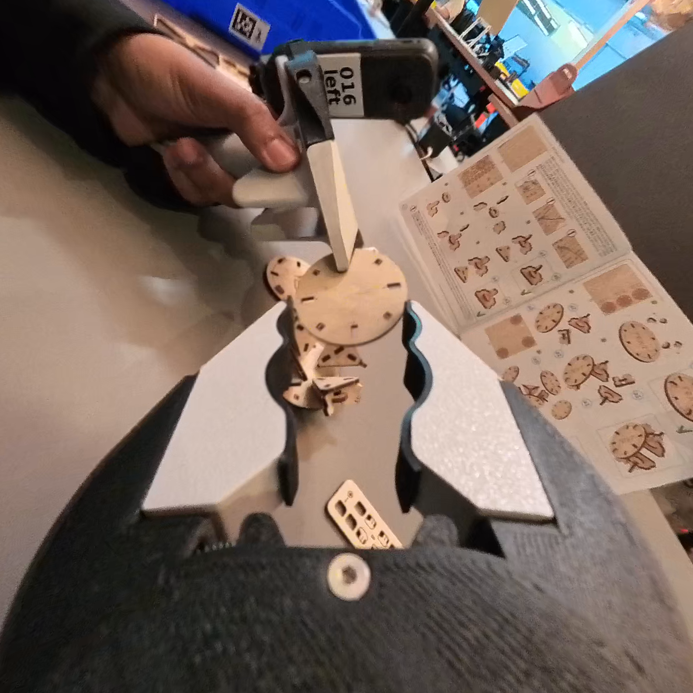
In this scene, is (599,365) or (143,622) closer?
(143,622)

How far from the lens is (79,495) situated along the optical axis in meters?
0.07

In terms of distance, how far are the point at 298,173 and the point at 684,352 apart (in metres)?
0.33

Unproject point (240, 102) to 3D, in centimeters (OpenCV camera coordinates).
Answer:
(-5.4, -12.6, 17.7)

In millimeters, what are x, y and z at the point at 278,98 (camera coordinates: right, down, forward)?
(-47, -175, 242)

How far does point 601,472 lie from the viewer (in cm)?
29.2

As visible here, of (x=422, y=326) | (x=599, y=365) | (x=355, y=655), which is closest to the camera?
(x=355, y=655)

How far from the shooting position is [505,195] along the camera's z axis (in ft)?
1.20

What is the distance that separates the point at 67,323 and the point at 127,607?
163 millimetres

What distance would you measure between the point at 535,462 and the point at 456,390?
0.077 ft

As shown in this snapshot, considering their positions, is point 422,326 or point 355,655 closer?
point 355,655

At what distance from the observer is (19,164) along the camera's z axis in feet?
0.63

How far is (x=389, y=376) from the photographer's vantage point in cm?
28.2

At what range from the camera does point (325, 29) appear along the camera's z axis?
1.341 ft

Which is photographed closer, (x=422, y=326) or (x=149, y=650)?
(x=149, y=650)

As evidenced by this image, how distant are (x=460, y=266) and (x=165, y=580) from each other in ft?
1.27

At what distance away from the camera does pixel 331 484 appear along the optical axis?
0.21 m

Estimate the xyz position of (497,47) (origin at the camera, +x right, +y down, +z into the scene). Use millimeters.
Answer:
(1043, -2056, 2319)

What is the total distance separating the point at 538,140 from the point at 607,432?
0.29 metres

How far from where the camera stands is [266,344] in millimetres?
104

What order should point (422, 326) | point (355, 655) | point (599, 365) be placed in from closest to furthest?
point (355, 655) → point (422, 326) → point (599, 365)

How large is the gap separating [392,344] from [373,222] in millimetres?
169

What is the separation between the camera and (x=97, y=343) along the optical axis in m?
0.17
